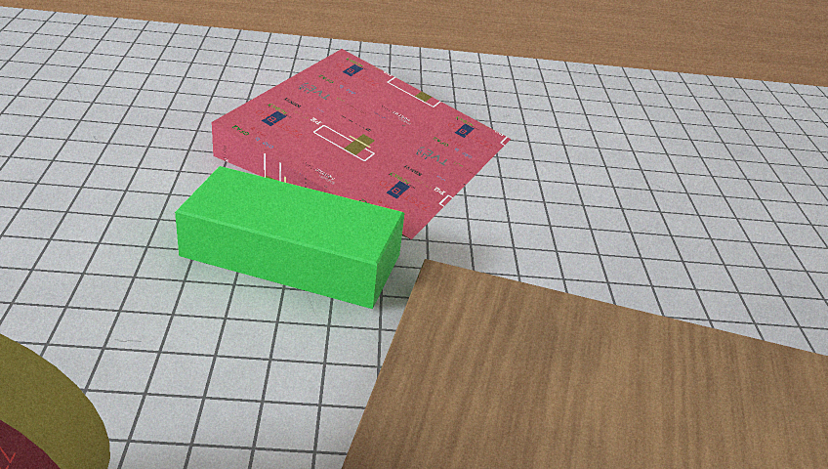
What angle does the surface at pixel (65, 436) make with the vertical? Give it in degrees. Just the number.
25
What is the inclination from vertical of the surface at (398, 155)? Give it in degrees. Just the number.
80
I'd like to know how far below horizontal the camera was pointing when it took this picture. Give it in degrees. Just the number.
36
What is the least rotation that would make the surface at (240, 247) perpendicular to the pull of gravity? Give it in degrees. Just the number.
90
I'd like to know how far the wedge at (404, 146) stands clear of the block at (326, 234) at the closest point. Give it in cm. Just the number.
1.1
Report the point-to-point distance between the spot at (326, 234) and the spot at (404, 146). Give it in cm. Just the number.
8.5
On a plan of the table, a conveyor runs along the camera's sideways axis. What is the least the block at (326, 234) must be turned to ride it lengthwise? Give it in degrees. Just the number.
16
